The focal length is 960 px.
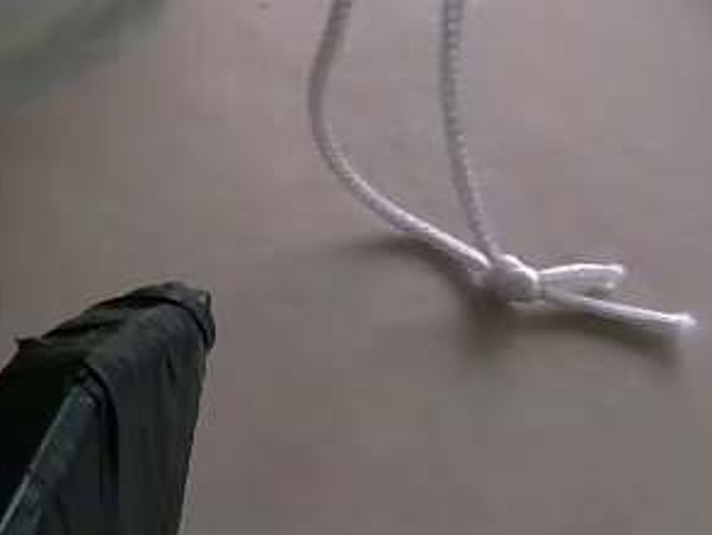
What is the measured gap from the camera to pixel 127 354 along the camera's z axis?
80mm

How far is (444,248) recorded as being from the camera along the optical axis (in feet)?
0.529

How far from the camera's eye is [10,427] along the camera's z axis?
68 mm

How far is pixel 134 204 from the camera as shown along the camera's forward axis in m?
0.152

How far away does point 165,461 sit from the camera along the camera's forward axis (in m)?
0.088

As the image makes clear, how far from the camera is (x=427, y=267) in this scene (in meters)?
0.159

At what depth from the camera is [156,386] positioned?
8.5 centimetres
